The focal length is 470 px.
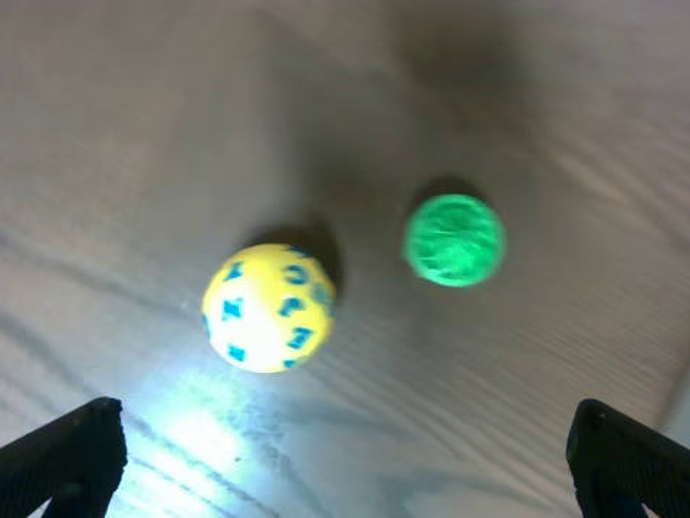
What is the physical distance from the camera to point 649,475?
0.071 meters

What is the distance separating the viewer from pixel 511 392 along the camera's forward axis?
289mm

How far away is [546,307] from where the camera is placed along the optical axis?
0.293m

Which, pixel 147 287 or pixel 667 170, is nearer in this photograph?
pixel 147 287

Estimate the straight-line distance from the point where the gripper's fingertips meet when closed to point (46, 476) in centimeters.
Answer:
5.0

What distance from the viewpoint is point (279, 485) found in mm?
275

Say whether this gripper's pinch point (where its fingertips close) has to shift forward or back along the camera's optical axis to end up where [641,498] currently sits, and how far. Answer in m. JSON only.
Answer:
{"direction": "back", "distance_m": 0.022}

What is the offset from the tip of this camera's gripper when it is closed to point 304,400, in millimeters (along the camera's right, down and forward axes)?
(-23, 50, 183)

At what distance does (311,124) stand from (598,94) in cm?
18.6

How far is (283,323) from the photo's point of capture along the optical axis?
216 millimetres

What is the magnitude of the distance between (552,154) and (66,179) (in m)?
0.296

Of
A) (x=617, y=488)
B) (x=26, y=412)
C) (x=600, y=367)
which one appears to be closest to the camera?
(x=617, y=488)

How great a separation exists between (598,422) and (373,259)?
203mm

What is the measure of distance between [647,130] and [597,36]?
0.069m

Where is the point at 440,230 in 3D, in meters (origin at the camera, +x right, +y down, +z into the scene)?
(0.053, -0.016, 0.259)

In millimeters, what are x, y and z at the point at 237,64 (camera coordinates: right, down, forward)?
(-65, -118, 281)

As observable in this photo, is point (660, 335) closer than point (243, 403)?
No

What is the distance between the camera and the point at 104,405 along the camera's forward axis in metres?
0.089

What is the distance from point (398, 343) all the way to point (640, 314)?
0.517 ft

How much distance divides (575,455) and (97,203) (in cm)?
27.1

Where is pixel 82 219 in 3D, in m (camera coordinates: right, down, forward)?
(-0.153, -0.023, 0.270)

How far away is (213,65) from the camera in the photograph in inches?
11.00

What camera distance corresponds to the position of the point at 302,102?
28.3 centimetres

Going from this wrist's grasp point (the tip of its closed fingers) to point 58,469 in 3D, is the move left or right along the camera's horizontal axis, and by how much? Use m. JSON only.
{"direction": "left", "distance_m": 0.044}

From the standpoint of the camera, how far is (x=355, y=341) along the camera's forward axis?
28.1 cm

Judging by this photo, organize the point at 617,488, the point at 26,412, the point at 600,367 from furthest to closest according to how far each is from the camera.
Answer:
the point at 600,367 → the point at 26,412 → the point at 617,488

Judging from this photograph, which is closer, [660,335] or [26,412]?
[26,412]
